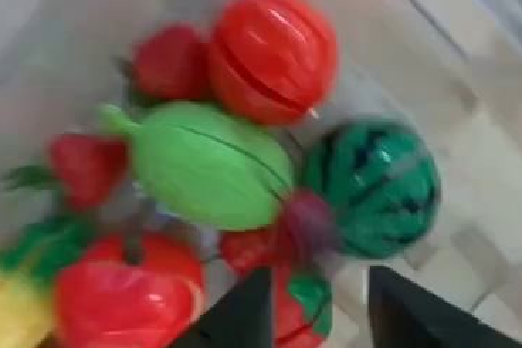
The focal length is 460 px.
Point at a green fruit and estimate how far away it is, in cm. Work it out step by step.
Location: (210, 164)
Edges: (104, 119), (279, 199)
Span in the image = √((279 - 104)² + (199 - 119)²) = 192 px
Actual span ≈ 7.5 cm
Depth = focal length × actual span / span in the image = 460 × 7.5 / 192 = 18.0 cm
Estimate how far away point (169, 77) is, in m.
0.18
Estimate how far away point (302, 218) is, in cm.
18.6
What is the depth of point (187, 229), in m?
0.22
